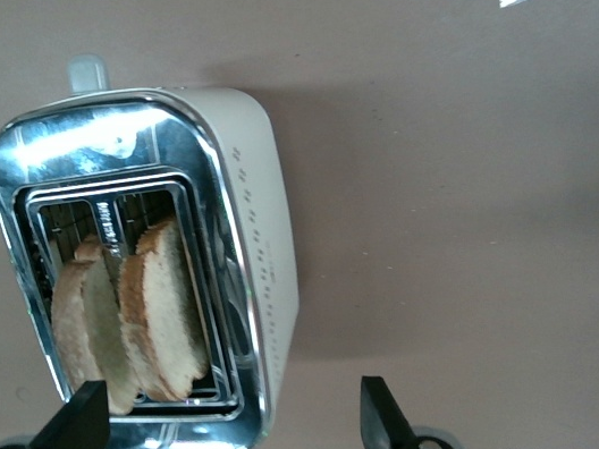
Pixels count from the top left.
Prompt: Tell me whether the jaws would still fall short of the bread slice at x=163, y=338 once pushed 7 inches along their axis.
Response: no

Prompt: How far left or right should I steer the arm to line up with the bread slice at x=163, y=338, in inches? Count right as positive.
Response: -1.8

